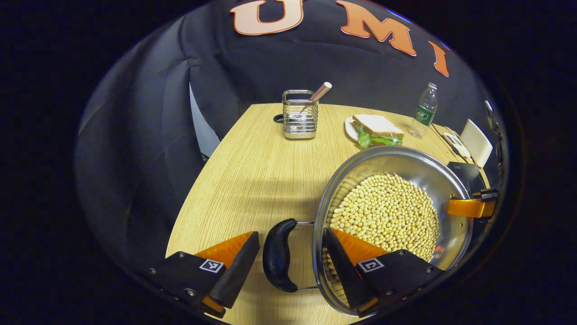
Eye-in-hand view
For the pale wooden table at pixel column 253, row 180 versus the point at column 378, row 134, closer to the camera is the pale wooden table at pixel column 253, row 180.
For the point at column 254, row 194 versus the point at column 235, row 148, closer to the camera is the point at column 254, row 194.
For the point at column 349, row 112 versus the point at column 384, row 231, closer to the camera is the point at column 384, row 231.
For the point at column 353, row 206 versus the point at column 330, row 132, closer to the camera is the point at column 353, row 206.
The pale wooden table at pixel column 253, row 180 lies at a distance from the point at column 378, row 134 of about 25.8cm.
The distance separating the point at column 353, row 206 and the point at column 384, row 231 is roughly 5.9cm.
